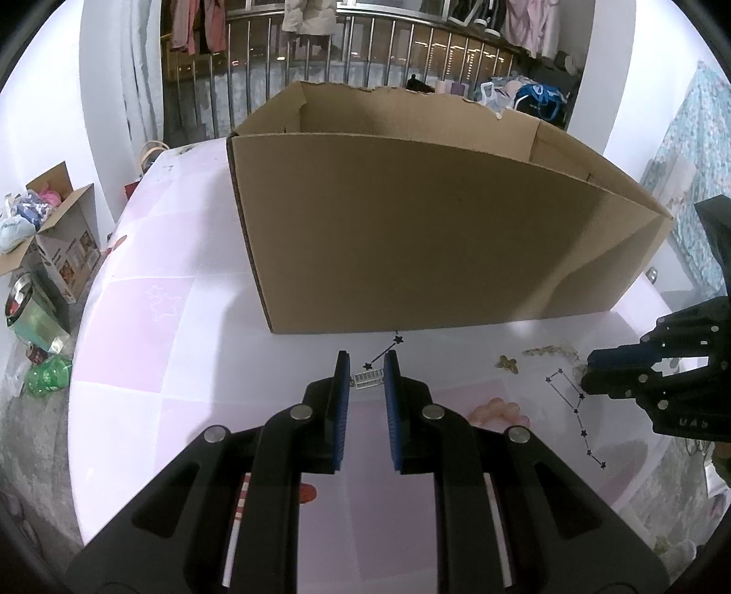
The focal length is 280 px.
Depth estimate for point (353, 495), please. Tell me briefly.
0.10m.
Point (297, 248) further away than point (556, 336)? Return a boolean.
False
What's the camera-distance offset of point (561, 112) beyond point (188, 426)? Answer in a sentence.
It's 0.97m deeper.
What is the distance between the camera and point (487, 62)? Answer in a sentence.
I'd say 1.57m.
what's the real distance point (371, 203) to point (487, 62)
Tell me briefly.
Somewhere around 2.54m.
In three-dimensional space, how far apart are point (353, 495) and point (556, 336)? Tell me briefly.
Estimated: 0.17m.
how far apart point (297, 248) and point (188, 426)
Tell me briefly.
About 0.11m apart.
